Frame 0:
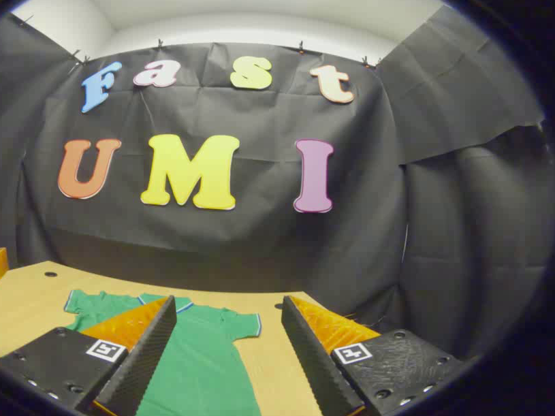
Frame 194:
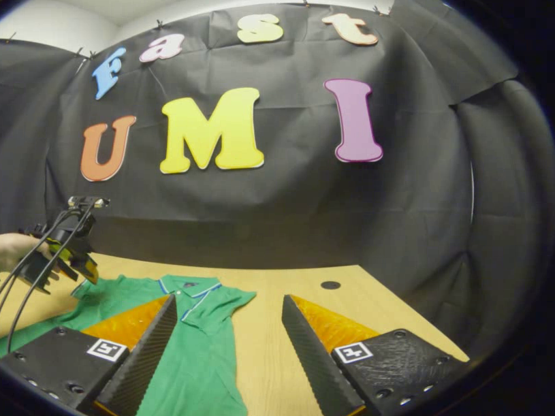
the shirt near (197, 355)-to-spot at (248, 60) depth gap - 389 millimeters
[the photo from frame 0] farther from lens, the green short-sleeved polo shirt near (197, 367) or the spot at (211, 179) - The spot at (211, 179)
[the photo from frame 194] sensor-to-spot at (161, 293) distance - 442 millimeters
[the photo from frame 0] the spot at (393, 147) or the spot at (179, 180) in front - The spot at (179, 180)
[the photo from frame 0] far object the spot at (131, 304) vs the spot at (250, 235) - The spot at (250, 235)
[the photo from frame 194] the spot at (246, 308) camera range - 428 millimeters
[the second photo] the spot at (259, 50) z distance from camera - 641 millimeters
